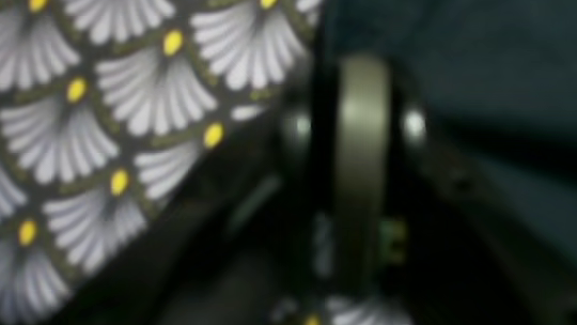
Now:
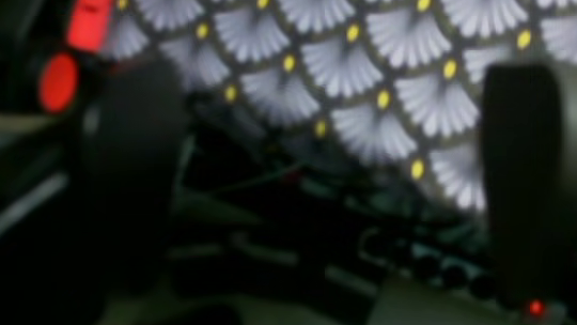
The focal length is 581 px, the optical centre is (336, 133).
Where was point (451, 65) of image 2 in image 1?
[120, 177]
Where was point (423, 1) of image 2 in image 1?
[75, 88]
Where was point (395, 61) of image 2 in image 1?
[43, 175]
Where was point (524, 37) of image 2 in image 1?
[213, 133]
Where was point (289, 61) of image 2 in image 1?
out of view
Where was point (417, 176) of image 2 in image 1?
out of view
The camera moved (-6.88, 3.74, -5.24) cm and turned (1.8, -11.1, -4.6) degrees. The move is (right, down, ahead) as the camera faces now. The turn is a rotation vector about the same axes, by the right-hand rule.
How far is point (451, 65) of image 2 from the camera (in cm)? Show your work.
In image 1: (120, 177)
Lens distortion: small
Corrected for the turn = (120, 177) rotated by (-1.8, 11.1, 4.6) degrees = (237, 180)
Disparity in x = 237 - 451 = -214 px
Pixels from centre = 237 - 336 = -99 px
Depth = (focal length * move right - pixels from centre * move ahead) / disparity = (581 * (-6.88) - (-99) * (-5.24)) / (-214) = (-3997.28 - 518.76) / (-214) = -4516.04 / (-214) = 21.1 cm
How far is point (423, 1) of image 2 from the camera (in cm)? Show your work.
In image 1: (75, 88)
Lens distortion: small
Corrected for the turn = (75, 88) rotated by (-1.8, 11.1, 4.6) degrees = (205, 94)
Disparity in x = 205 - 423 = -218 px
Pixels from centre = 205 - 336 = -131 px
Depth = (focal length * move right - pixels from centre * move ahead) / disparity = (581 * (-6.88) - (-131) * (-5.24)) / (-218) = (-3997.28 - 686.44) / (-218) = -4683.72 / (-218) = 21.5 cm
